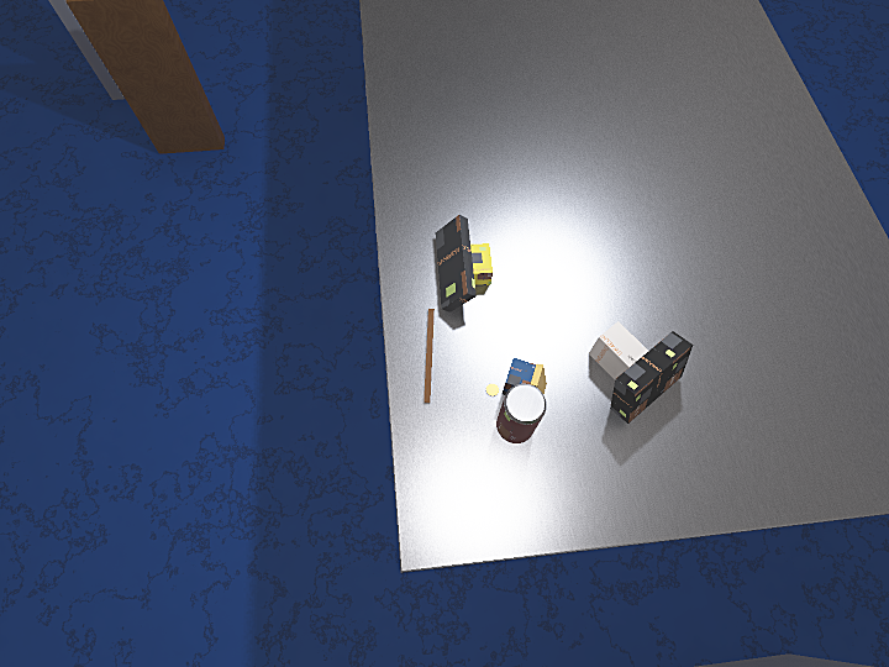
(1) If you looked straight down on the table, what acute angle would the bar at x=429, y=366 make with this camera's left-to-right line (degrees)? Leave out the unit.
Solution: 88
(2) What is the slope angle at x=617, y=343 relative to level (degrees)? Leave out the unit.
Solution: 1
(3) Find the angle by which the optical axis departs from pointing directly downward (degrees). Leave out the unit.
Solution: 26
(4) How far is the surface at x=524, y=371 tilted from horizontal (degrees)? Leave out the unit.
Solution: 0
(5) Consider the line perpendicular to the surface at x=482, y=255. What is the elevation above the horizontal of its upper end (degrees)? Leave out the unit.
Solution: 90
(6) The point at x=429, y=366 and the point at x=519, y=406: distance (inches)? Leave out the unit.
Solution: 8.5
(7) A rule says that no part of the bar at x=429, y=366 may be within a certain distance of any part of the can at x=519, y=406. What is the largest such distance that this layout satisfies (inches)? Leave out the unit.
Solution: 4.7
